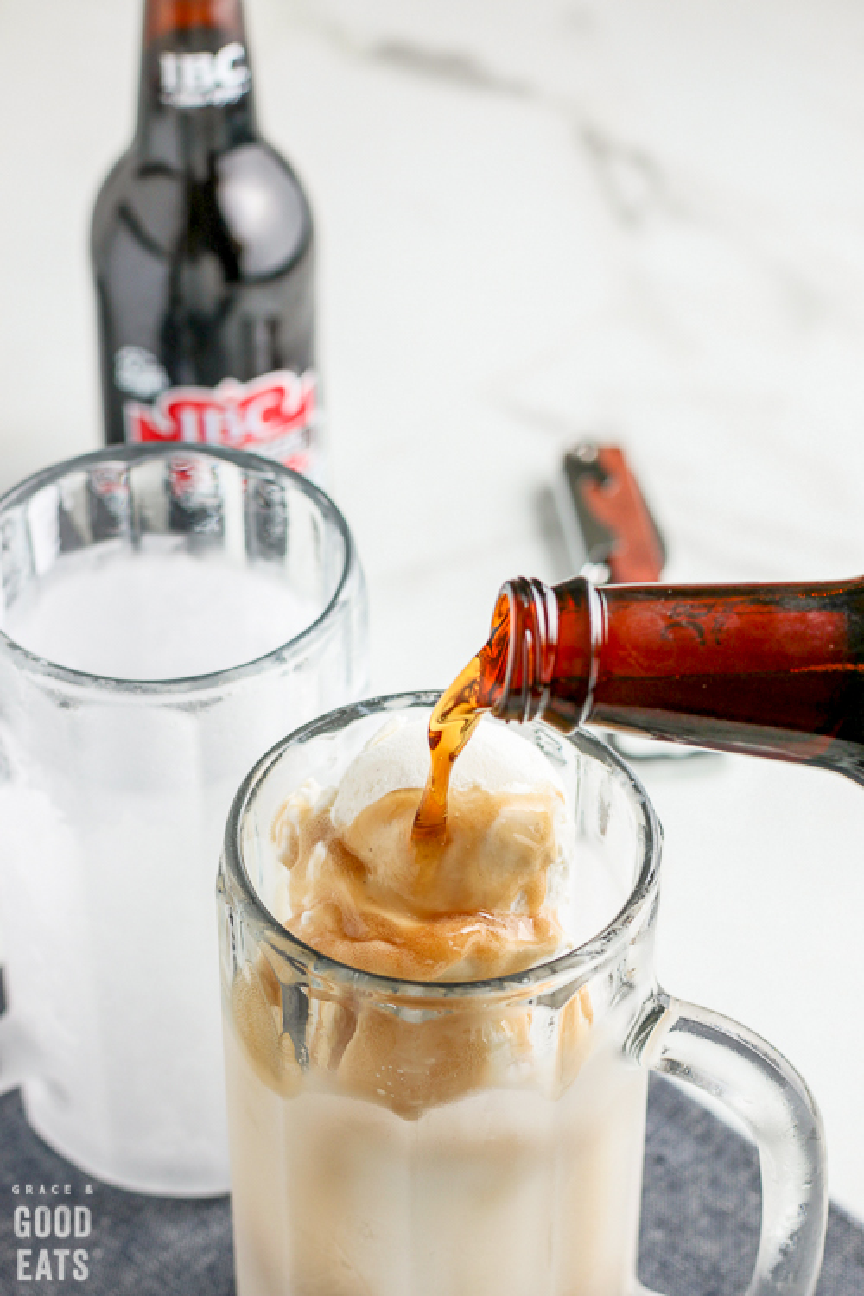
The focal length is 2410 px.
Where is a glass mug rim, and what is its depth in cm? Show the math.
Location: (448, 989)
Opposite edges: (227, 837), (652, 902)
Size in the image = sqrt((652 - 227)^2 + (902 - 837)^2) = 430 px
True size: about 7.9 cm
Distance from the camera = focal length * true size / size in the image = 2410 * 7.9 / 430 = 44.3 cm
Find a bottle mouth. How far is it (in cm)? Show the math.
Location: (527, 647)
Opposite edges: (524, 723), (529, 578)
Size in the image = sqrt((529 - 524)^2 + (723 - 578)^2) = 145 px
True size: about 2.7 cm
Distance from the camera = focal length * true size / size in the image = 2410 * 2.7 / 145 = 44.9 cm
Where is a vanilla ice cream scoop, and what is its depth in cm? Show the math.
Location: (431, 880)
Opposite edges: (289, 876), (565, 845)
Size in the image = sqrt((565 - 289)^2 + (876 - 845)^2) = 278 px
True size: about 5.4 cm
Distance from the camera = focal length * true size / size in the image = 2410 * 5.4 / 278 = 46.8 cm
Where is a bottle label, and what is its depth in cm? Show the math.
Location: (237, 417)
Opposite edges: (123, 415), (317, 417)
Size in the image = sqrt((317 - 123)^2 + (417 - 415)^2) = 194 px
True size: about 5.8 cm
Distance from the camera = focal length * true size / size in the image = 2410 * 5.8 / 194 = 72.1 cm
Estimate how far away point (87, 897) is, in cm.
53.1
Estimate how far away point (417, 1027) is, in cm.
43.7
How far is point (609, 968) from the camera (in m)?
0.45
